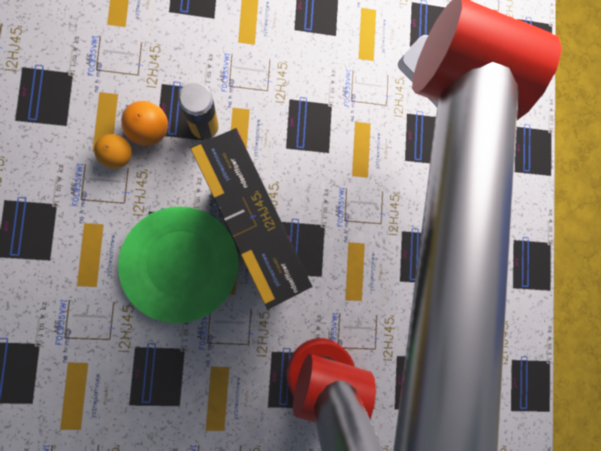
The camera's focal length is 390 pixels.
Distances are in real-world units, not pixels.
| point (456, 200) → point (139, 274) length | 56.4 centimeters |
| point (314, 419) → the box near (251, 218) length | 33.1 centimeters |
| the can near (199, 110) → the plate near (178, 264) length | 27.8 centimeters |
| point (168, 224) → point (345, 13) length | 54.9 centimeters |
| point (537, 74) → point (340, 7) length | 54.7 centimeters |
